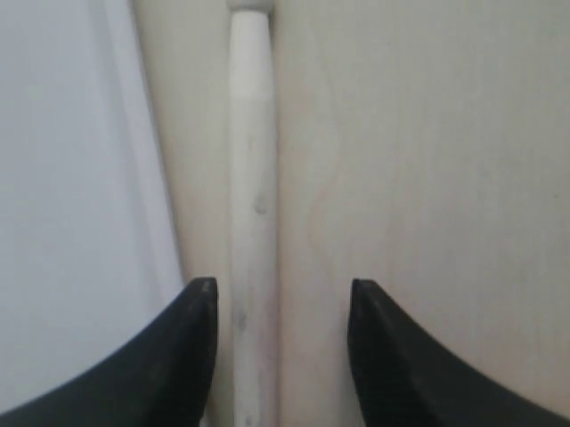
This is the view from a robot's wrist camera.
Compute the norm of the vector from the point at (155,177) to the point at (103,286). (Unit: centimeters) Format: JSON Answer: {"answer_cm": 4.4}
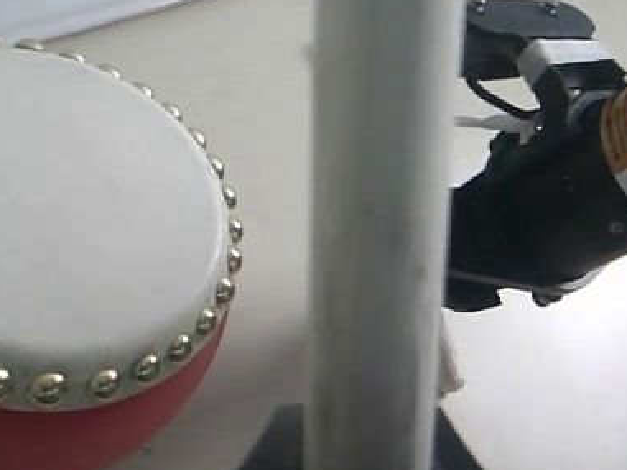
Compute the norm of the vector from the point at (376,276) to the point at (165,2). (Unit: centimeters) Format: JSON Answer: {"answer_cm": 40.9}
